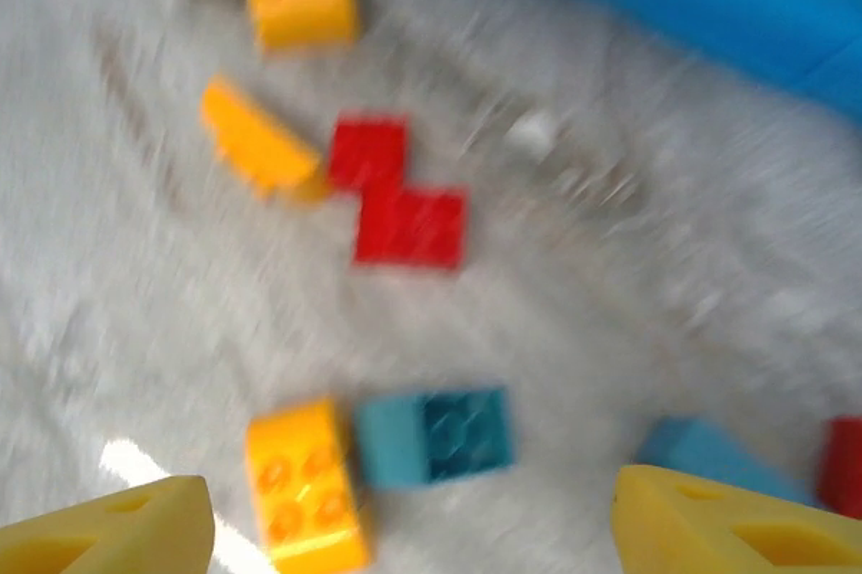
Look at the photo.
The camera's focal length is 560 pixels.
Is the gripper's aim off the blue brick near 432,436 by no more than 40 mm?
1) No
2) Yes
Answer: 1)
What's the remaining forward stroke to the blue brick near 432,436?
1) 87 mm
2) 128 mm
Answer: 1)
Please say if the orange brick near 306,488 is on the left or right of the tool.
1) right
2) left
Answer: 2)
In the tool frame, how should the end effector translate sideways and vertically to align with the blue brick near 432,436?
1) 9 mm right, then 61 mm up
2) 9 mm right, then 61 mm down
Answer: 2)
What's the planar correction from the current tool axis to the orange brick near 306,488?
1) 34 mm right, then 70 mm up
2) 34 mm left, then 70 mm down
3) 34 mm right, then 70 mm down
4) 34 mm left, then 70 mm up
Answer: 2)
